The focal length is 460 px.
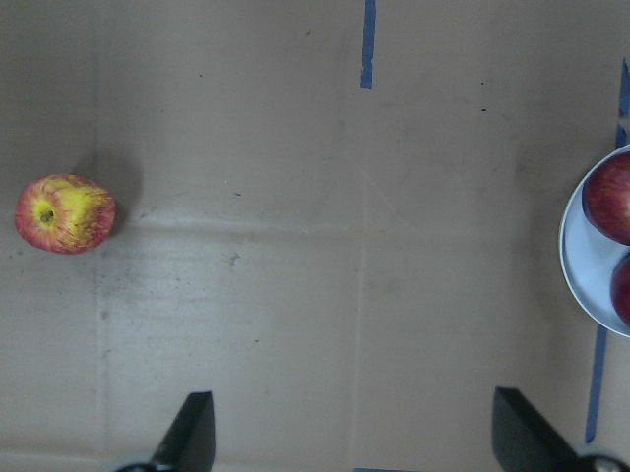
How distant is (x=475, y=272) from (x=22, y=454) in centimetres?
48.0

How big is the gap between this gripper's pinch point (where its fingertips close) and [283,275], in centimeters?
27.5

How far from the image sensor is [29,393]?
447mm

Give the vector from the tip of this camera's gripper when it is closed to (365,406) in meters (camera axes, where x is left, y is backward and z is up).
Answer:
(-0.036, -0.281, -0.106)

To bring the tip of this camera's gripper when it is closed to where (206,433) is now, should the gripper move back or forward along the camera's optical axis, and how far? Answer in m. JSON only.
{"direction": "back", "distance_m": 0.024}

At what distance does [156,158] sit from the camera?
1.390ft

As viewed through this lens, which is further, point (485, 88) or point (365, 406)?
point (365, 406)

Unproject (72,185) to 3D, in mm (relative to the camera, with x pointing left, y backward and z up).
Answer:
(200, -375, 43)

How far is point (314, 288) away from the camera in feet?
1.415

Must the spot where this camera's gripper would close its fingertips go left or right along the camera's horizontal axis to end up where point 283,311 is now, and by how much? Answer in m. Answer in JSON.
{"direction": "left", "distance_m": 0.044}

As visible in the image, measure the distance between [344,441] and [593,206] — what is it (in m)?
0.310

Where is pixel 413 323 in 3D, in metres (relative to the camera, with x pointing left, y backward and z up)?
(-0.092, -0.432, -0.081)

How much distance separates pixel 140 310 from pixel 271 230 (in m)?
0.148

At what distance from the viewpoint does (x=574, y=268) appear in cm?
41.5

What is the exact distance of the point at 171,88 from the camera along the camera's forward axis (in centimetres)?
41.6

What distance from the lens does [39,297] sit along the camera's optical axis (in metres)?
0.439

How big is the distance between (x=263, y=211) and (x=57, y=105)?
0.702ft

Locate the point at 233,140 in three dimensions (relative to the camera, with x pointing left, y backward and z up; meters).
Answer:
(0.076, -0.420, 0.090)

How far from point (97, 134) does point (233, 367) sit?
0.254m

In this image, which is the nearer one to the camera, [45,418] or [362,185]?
[362,185]

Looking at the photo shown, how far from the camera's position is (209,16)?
40.9 cm

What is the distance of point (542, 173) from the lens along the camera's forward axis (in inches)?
16.34

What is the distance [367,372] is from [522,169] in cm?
23.7

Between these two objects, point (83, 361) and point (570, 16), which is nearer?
point (570, 16)

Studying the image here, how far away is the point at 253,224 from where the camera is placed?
1.401ft
